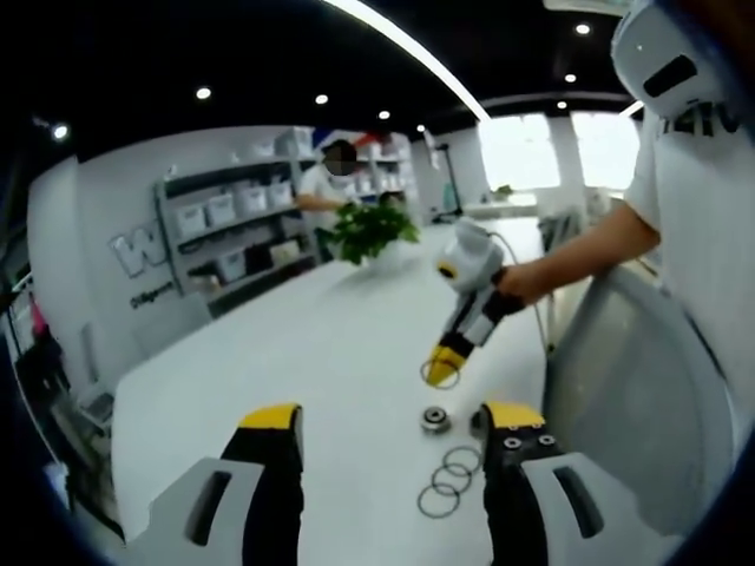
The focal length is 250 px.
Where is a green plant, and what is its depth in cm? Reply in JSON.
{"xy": [362, 230], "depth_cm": 88.9}
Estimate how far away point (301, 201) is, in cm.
152.4
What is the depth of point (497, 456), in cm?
6.6
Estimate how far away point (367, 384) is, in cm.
41.1
